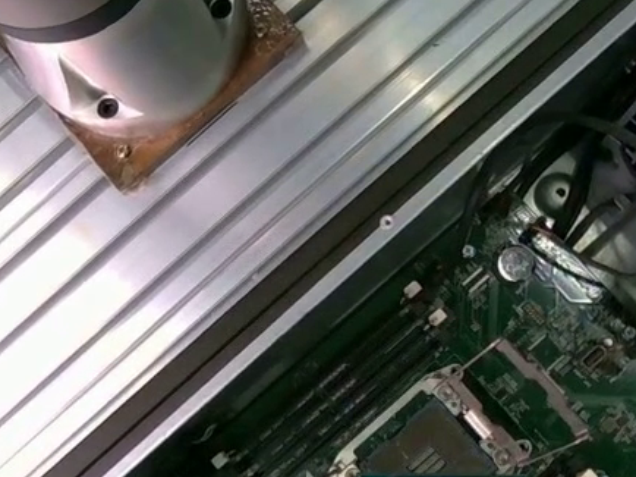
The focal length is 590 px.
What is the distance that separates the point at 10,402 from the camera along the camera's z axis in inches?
14.98

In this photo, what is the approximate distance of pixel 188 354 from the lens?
194 mm

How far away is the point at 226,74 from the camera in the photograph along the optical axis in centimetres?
38.8

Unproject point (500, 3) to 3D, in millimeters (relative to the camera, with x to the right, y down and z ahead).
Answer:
(121, -155, 389)

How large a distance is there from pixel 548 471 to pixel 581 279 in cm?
10.9

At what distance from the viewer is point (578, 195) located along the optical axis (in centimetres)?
34.4

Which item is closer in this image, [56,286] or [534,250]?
[534,250]

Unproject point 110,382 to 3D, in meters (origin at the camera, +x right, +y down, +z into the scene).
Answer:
(-0.131, 0.092, 0.374)

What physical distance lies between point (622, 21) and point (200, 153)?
0.271m

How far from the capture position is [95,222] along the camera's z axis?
15.63 inches

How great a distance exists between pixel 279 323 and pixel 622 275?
0.232 metres

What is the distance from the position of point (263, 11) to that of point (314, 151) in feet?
0.322

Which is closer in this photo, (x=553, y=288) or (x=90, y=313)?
(x=553, y=288)

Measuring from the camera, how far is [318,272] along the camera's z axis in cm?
19.3

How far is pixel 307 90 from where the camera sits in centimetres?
39.6

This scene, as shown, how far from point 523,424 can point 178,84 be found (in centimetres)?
28.4

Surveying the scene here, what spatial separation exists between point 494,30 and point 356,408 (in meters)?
0.259

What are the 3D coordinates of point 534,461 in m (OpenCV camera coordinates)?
(0.118, 0.122, 0.303)

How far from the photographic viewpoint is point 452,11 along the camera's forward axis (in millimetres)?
393

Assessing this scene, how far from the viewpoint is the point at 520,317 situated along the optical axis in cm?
32.2

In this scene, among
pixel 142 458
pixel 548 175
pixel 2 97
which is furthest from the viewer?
pixel 2 97

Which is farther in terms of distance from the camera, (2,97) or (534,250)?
(2,97)

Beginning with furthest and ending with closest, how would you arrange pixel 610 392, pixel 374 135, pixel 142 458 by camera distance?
pixel 374 135 → pixel 610 392 → pixel 142 458
